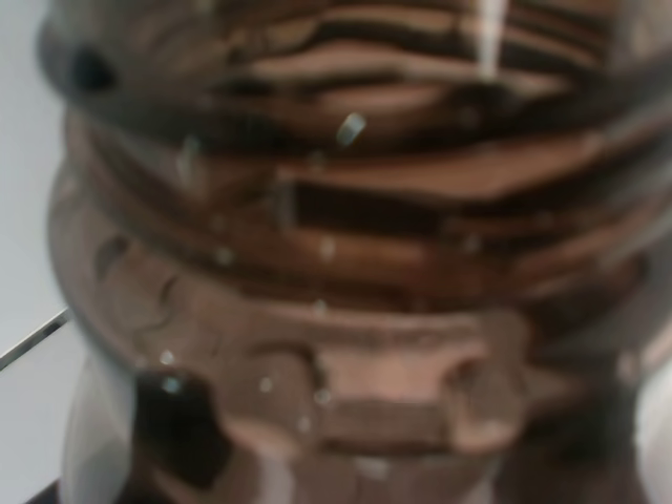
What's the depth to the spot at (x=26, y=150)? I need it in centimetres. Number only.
35
